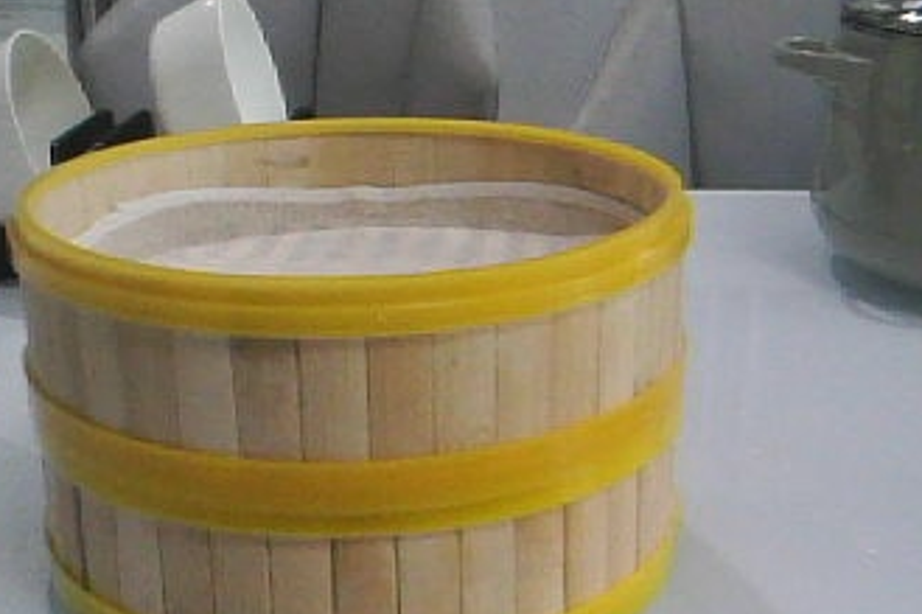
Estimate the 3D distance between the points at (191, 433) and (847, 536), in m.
0.25
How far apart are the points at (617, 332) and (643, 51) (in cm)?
73.7
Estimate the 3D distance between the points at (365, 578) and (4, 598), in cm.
15.0
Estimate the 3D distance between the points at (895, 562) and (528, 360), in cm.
18.5
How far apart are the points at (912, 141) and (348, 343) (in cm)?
43.1
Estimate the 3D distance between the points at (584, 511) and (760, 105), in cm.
76.2
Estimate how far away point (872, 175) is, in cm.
70.4
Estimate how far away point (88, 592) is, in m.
0.42
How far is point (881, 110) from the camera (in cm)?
69.5
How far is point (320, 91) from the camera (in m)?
1.58
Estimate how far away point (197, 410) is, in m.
0.37
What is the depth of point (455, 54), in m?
1.44
